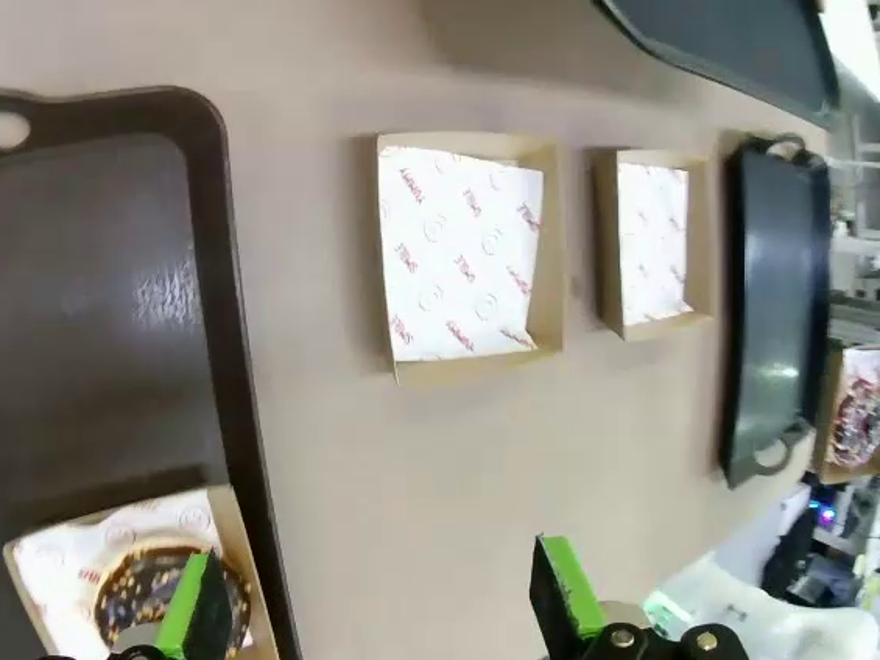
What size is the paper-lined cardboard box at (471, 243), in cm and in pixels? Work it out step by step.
Actual span ≈ 15.3 cm
Endpoints: (465, 132), (480, 373)
Span in pixels = √((480 − 465)² + (373 − 132)²) = 241 px
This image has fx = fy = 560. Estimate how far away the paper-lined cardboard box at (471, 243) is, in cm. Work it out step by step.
Depth = focal length × actual span ÷ span in pixels = 560 × 15.3 ÷ 241 = 35.6 cm
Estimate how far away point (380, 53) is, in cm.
30.1
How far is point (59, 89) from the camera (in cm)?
23.1
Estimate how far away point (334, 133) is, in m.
0.30
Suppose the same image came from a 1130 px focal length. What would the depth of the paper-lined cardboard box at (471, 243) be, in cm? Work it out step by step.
Depth = focal length × actual span ÷ span in pixels = 1130 × 15.3 ÷ 241 = 71.7 cm
